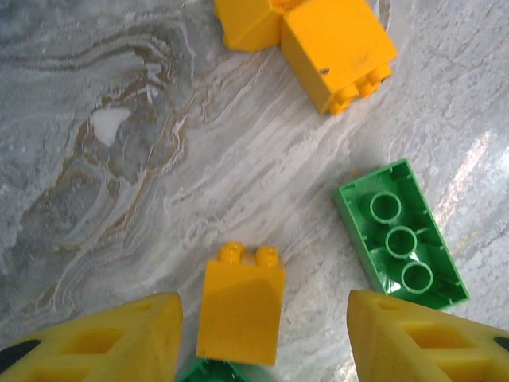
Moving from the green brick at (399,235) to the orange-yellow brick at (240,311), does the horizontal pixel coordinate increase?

no

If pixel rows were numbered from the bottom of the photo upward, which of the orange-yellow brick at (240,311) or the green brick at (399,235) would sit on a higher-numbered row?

the green brick

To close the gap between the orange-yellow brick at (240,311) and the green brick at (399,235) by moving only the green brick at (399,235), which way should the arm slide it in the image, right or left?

left

